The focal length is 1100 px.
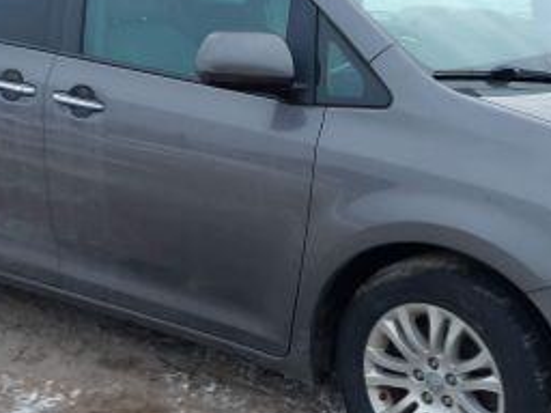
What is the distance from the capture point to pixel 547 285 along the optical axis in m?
2.93

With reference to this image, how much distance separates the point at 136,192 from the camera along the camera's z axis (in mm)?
3787

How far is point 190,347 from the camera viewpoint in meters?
4.46

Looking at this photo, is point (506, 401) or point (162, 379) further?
point (162, 379)

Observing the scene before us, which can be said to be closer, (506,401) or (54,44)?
(506,401)

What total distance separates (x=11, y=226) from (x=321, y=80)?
152cm

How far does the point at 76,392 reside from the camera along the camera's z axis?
408 cm

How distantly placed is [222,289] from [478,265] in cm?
94

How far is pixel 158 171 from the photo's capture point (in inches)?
146

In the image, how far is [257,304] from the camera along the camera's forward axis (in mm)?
3594

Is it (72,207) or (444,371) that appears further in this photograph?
(72,207)

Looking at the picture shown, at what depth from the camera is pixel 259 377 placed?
4.19 metres

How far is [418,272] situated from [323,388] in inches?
41.9

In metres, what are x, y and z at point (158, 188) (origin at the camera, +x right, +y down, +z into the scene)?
(-0.40, -0.06, 3.72)

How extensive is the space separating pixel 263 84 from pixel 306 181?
33cm

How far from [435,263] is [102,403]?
1.47m

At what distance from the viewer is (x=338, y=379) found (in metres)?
3.53

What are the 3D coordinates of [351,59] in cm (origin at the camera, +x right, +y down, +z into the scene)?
(24, -45, 339)

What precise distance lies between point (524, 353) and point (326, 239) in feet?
2.32

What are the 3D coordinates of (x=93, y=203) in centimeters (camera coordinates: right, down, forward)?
(-65, -1, 394)

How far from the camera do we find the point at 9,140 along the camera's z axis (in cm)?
414
